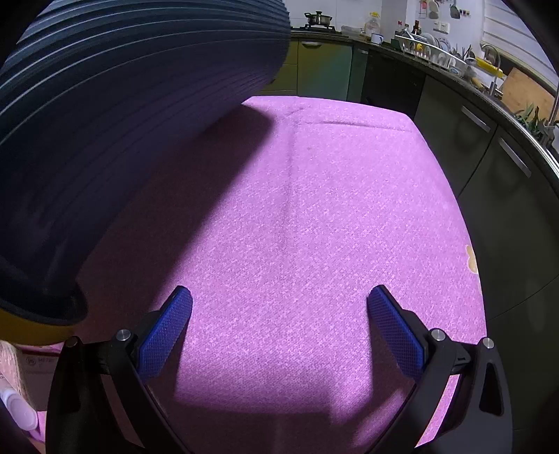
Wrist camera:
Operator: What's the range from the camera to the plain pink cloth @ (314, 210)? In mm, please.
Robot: 145 mm
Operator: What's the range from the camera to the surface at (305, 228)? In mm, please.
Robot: 137 mm
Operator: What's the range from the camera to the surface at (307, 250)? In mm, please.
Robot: 128 mm
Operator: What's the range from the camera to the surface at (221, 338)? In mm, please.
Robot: 100 mm
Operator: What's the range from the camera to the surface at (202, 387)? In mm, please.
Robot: 84 mm
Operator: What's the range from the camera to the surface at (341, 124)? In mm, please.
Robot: 201 mm
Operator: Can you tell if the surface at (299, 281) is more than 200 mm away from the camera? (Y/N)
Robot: N
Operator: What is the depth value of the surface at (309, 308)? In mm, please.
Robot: 109 mm
